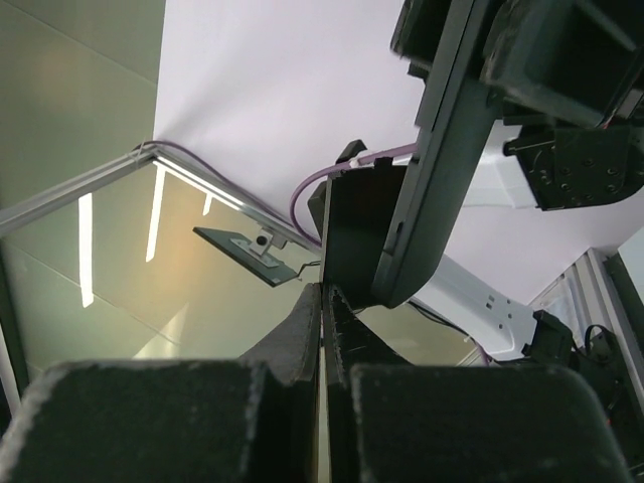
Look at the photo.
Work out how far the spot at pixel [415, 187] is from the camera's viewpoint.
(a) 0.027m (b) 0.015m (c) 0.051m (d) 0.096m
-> d
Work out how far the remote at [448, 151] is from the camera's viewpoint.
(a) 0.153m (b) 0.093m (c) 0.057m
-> b
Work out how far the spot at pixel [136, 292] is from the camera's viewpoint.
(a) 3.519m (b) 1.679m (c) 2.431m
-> b
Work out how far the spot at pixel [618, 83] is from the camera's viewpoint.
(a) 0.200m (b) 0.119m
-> b
